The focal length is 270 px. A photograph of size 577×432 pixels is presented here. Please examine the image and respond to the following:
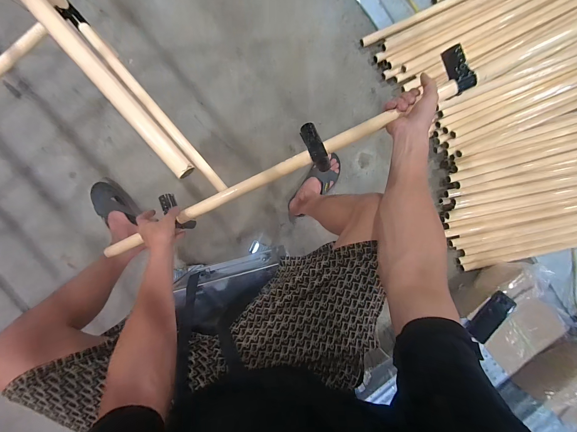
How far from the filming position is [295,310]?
0.473 meters

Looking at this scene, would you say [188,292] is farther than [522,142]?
No

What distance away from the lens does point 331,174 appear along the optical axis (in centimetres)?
91.2

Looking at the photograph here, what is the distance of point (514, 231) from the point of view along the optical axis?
0.942 meters

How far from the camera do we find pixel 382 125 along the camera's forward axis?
509 mm

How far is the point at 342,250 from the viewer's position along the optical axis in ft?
1.571

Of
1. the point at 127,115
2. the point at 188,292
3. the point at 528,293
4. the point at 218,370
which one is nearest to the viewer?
the point at 127,115

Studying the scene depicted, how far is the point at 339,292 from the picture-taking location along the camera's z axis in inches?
18.14

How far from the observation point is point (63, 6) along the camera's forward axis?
0.678 m

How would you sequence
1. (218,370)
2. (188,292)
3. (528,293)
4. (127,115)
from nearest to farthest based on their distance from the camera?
1. (127,115)
2. (218,370)
3. (188,292)
4. (528,293)

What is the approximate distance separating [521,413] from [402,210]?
1.021 metres

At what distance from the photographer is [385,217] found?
1.339 feet

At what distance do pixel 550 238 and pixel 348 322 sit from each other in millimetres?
956

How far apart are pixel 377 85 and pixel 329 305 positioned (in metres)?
0.809

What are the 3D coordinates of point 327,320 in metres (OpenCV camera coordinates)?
(0.067, 0.179, 0.457)

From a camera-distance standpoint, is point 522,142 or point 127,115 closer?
point 127,115

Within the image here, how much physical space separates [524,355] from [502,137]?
0.737 m

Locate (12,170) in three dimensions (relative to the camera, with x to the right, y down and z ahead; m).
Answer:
(-0.940, -0.155, 0.910)

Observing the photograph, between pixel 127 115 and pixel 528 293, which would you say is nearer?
pixel 127 115

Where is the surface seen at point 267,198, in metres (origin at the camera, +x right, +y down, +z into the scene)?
(-0.071, -0.061, 0.927)

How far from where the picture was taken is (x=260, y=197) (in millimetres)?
922

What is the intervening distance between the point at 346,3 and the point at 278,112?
0.440 metres

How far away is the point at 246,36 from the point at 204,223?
66.3cm
